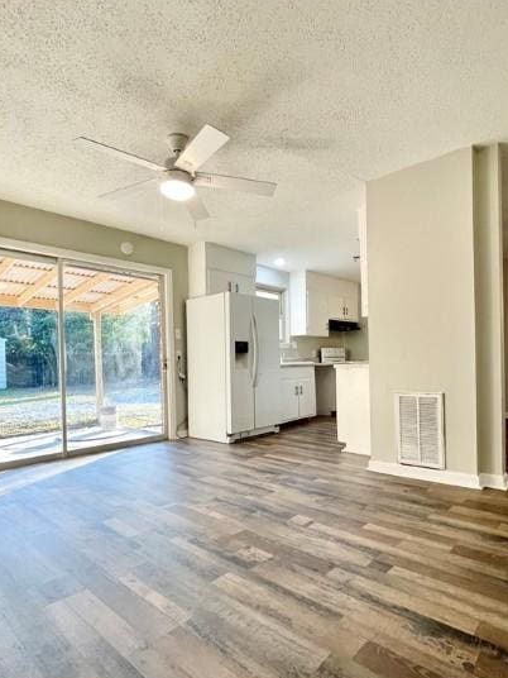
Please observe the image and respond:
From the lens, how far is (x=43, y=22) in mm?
1927

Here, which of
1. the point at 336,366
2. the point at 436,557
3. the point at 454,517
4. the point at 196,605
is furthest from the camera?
the point at 336,366

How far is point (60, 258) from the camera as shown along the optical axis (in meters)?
4.27

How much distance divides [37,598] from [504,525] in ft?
8.29

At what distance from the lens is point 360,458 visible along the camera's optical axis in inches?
148

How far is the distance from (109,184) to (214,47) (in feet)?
6.10

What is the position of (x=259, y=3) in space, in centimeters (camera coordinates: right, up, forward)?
(3, 148, 184)

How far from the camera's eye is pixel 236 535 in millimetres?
2093

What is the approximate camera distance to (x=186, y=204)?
301cm

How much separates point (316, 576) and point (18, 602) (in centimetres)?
132

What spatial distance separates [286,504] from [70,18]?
2939mm

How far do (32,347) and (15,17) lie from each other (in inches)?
120

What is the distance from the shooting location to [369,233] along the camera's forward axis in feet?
11.5

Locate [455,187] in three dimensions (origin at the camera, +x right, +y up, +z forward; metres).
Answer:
(1.59, 1.16, 3.08)

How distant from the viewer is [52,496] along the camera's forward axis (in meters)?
2.87

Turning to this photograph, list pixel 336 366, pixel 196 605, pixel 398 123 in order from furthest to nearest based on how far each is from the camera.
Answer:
pixel 336 366, pixel 398 123, pixel 196 605

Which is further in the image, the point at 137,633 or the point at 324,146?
the point at 324,146

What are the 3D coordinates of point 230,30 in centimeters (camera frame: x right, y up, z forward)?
(-11, 147, 198)

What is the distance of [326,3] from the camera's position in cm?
183

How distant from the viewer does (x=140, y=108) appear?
2541mm

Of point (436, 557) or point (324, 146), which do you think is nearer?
point (436, 557)

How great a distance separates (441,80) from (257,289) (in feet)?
14.6

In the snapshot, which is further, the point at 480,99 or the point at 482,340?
the point at 482,340
